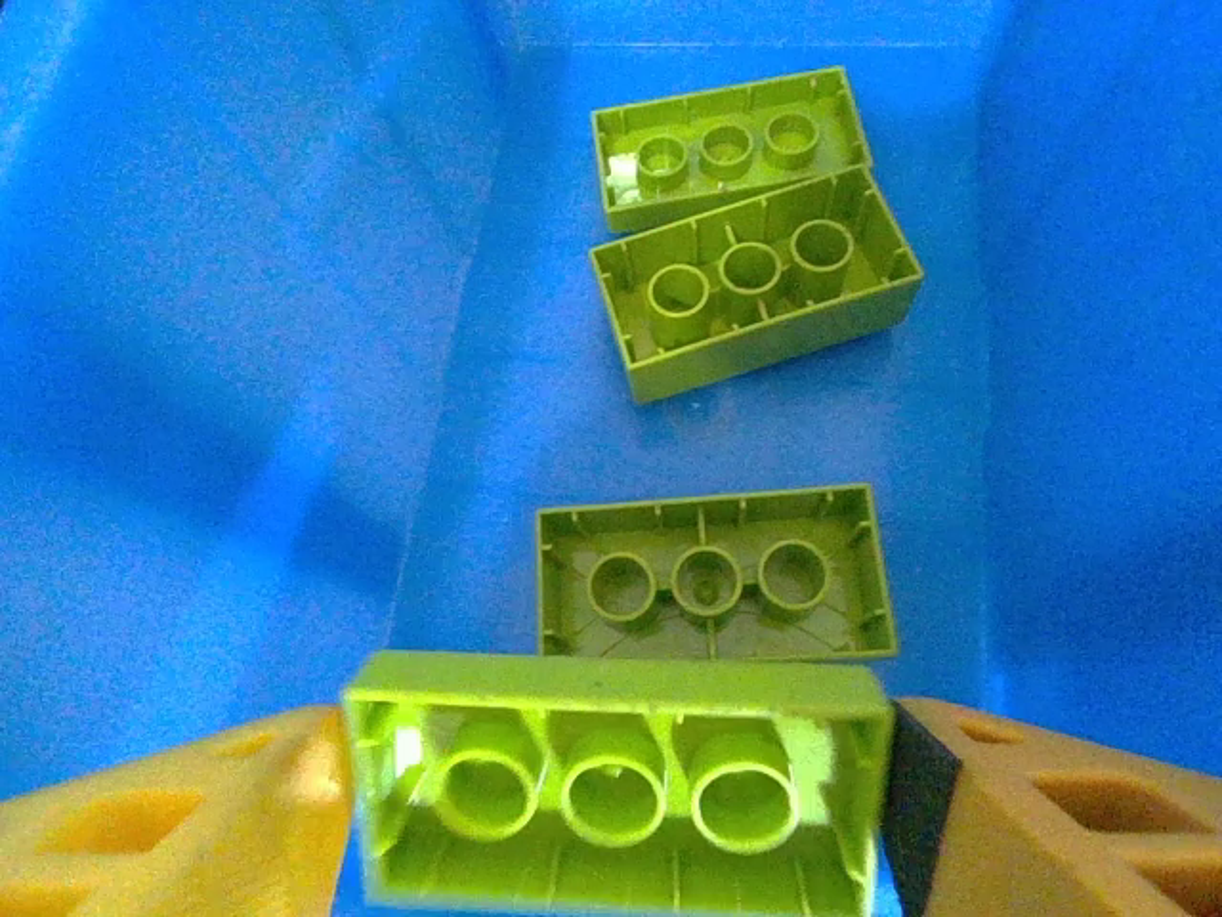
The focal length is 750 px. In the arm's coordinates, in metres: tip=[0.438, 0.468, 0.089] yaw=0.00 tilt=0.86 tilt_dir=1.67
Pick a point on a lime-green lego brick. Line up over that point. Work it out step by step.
Lime-green lego brick: pixel (799, 268)
Where the gripper would land: (614, 744)
Error right in the image ≈ 0.037 m
Error up in the image ≈ 0.097 m
Image right, in the arm's axes = (cos(yaw), sin(yaw)) = (cos(0.00), sin(0.00)) = (1.000, 0.000)
Image up, in the arm's axes = (-sin(yaw), cos(yaw)) = (0.000, 1.000)
Move = error right × image right + error up × image up = 0.037 × (1.000, 0.000) + 0.097 × (0.000, 1.000) = (0.037, 0.097) m
New position = tip + move = (0.438, 0.468) + (0.037, 0.097) = (0.475, 0.565) m
Distance to move = √(0.037² + 0.097²) = 0.104 m
Lined up before the move (within 0.02 m)? 0.104 ≥ 0.02, so no
